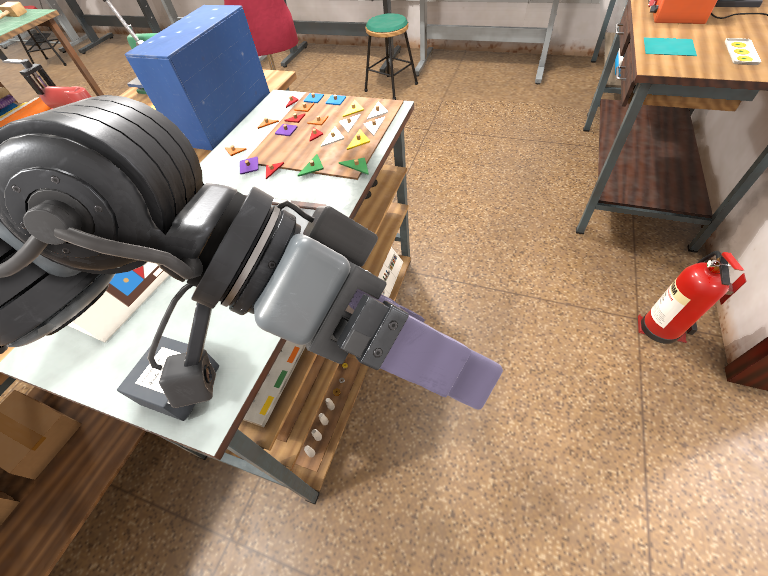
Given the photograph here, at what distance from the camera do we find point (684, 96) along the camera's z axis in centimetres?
148.3

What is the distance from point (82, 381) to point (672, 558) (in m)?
1.70

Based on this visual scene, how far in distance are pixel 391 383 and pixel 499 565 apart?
70.8 cm

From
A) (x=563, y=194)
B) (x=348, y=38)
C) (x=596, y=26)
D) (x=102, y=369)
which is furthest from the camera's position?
(x=348, y=38)

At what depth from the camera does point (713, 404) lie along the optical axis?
145.0 centimetres

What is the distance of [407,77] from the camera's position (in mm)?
3278

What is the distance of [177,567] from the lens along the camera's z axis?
4.215 ft

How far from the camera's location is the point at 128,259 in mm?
174

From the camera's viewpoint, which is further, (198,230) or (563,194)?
(563,194)

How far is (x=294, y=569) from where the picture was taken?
4.111 feet

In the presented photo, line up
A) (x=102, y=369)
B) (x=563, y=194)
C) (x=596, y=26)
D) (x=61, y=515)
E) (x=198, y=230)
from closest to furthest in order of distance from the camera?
(x=198, y=230) < (x=102, y=369) < (x=61, y=515) < (x=563, y=194) < (x=596, y=26)

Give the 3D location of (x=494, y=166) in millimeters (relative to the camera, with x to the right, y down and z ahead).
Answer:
(706, -776, 2437)

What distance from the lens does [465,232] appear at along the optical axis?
2108 millimetres

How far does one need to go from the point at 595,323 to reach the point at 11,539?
88.58 inches

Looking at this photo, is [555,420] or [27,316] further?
[555,420]

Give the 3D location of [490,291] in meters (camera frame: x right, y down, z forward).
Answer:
(0.518, 0.017, 1.854)

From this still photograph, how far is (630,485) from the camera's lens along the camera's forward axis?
1313mm

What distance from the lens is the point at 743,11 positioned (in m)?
1.61

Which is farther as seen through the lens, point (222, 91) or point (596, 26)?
point (596, 26)

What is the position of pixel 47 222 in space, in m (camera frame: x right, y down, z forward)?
(-0.129, -0.025, 0.146)

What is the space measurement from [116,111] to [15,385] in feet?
7.59

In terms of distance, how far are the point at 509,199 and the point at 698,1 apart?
3.549 ft

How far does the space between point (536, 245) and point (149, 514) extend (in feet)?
6.74
